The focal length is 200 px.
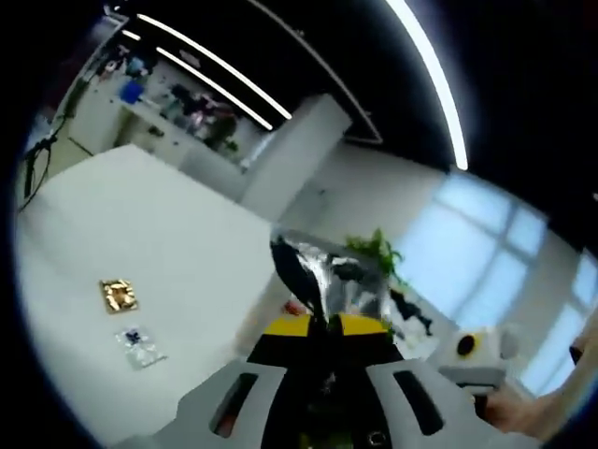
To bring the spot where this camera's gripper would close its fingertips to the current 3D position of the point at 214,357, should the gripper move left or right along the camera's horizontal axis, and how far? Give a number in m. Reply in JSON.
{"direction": "left", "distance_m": 0.162}

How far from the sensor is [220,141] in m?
3.685

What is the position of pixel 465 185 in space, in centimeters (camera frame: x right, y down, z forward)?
(191.0, -57.4, 200.0)

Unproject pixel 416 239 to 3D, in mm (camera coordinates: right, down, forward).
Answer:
(1198, 120, 2216)

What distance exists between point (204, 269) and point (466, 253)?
2.385 metres

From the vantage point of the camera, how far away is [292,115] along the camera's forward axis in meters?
2.783

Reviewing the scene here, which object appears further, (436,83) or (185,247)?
(436,83)

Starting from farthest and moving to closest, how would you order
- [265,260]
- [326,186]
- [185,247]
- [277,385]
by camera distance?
[326,186] > [265,260] > [185,247] > [277,385]

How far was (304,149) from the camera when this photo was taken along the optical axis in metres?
2.741

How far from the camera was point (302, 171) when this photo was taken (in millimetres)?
2931

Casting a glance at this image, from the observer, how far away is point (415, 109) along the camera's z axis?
214.5 centimetres

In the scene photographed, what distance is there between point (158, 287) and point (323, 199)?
3138mm

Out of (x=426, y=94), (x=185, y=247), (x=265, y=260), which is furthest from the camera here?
(x=426, y=94)

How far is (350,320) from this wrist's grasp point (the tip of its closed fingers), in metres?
0.032

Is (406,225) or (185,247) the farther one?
(406,225)

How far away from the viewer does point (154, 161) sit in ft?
2.253

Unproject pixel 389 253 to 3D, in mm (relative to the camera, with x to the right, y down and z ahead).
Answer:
(396, 128, 1054)

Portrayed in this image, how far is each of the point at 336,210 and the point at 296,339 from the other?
9.936 feet

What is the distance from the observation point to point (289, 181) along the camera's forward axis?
9.577 feet

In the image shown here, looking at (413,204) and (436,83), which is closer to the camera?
(436,83)

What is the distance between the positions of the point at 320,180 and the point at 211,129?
8.862 feet

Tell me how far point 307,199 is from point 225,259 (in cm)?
306.6

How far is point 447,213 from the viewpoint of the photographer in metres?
2.065

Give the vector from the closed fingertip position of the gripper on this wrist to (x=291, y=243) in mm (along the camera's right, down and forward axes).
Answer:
(-17, -41, 17)

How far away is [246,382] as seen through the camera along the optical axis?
0.048 meters

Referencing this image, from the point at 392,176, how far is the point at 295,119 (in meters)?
1.690

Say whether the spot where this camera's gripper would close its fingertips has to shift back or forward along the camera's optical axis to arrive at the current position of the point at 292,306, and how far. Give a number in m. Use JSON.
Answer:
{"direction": "forward", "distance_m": 0.180}
